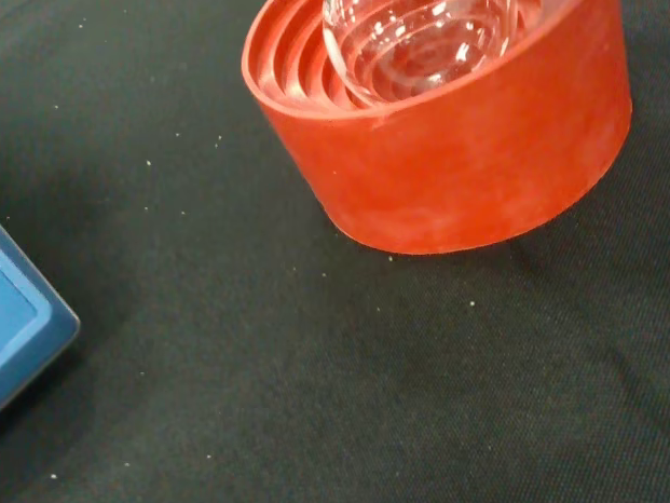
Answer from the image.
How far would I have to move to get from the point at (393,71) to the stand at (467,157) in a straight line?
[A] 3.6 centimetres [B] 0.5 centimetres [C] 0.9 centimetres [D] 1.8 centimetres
A
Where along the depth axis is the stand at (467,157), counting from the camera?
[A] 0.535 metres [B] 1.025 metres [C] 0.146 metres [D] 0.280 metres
C
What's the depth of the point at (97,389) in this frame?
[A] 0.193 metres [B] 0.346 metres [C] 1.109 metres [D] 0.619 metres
A
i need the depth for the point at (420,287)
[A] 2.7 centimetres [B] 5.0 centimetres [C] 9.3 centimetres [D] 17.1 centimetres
D
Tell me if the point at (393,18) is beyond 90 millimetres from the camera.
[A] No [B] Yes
B
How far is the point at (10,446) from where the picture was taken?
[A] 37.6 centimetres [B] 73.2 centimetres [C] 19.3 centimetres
C
